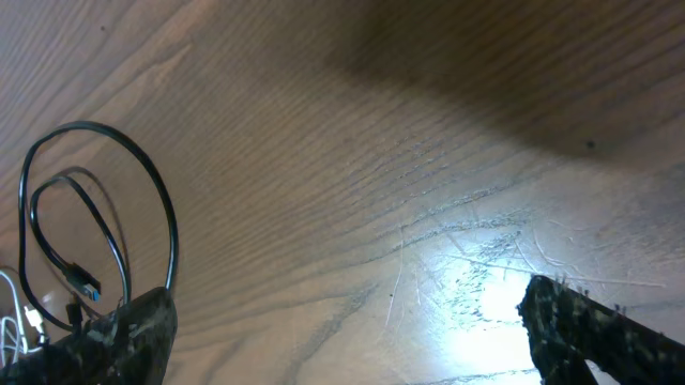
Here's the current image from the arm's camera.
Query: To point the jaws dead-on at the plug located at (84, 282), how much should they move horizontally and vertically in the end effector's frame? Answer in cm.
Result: Aligning the claw with the plug located at (84, 282) in the gripper's frame takes 23.3 cm left and 13.4 cm down.
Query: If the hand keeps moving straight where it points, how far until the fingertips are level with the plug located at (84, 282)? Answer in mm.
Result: In the gripper's forward direction, the gap from the tips to the plug located at (84, 282) measures 176 mm.
